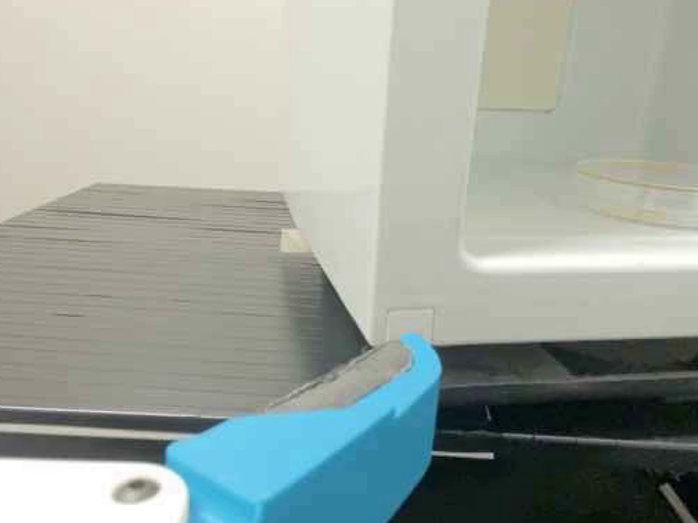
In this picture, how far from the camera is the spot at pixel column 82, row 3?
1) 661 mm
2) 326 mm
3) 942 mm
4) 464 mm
3
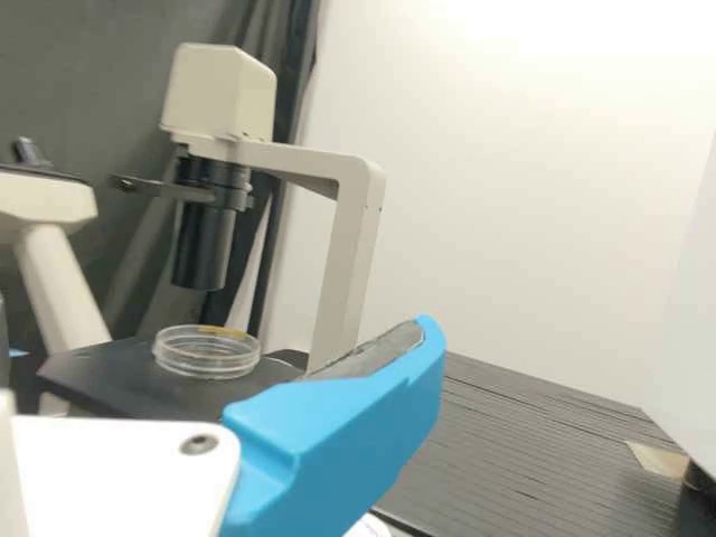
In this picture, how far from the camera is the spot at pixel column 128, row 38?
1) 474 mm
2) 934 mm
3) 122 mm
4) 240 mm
2
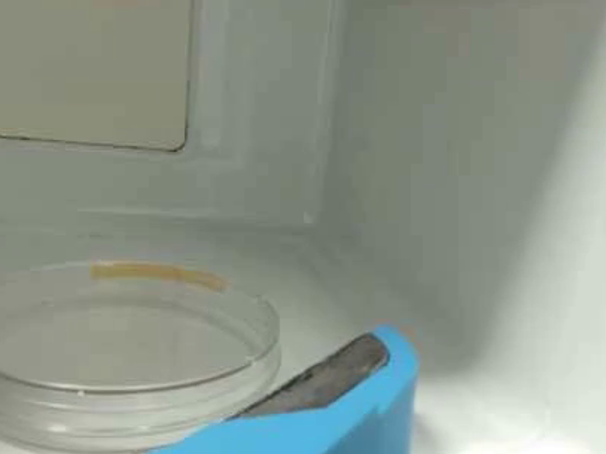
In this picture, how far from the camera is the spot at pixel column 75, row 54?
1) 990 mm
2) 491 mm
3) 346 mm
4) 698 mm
3
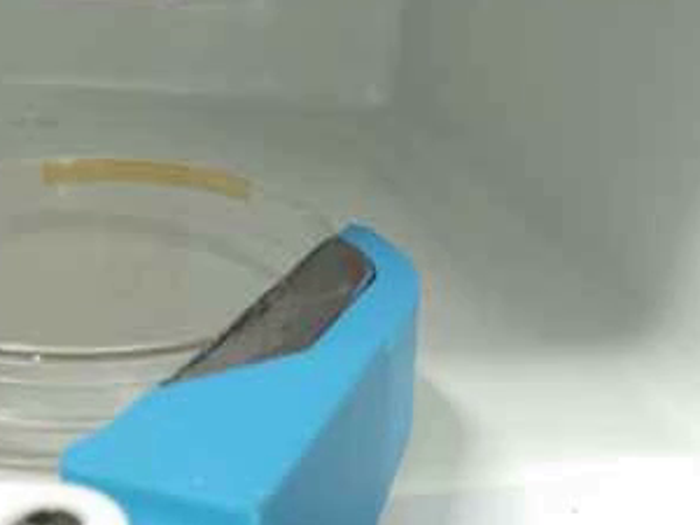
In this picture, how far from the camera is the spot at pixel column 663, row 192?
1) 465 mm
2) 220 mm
2
